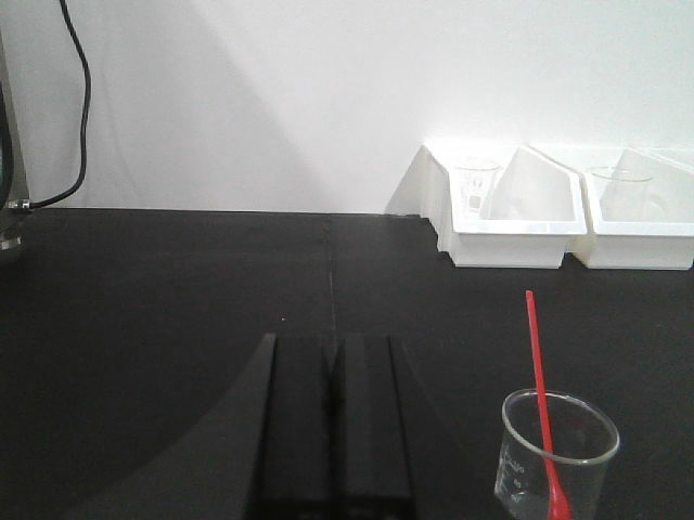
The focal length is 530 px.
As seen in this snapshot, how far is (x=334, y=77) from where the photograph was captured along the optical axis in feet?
2.523

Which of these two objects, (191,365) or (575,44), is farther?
(575,44)

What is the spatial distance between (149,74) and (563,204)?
1.900ft

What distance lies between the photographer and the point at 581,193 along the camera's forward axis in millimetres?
640

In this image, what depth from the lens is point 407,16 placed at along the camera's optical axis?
0.745 meters

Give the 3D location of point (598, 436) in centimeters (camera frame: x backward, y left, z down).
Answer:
(-27.4, -13.4, 10.1)

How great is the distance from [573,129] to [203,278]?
58.5 centimetres

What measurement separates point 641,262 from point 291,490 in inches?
27.21

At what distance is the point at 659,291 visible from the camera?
601mm

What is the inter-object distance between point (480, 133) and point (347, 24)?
0.829 ft

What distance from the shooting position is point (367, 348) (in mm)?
103

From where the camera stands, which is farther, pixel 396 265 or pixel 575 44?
pixel 575 44

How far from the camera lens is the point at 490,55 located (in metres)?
0.766

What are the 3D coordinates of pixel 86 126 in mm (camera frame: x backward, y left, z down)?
(-769, 353, -158)

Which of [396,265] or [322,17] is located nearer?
[396,265]

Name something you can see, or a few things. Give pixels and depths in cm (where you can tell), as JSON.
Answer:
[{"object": "small clear beaker", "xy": [523, 460]}, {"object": "red spoon", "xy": [539, 374]}, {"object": "black table", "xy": [164, 294], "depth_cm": 55.9}]

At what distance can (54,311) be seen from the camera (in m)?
0.518

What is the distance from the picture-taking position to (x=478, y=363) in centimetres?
45.8
